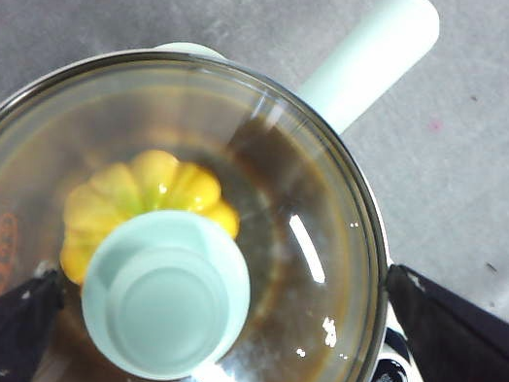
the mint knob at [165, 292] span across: 4.5 centimetres
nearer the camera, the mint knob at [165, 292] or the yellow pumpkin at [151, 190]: the mint knob
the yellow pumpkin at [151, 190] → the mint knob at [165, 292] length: 5.1 centimetres
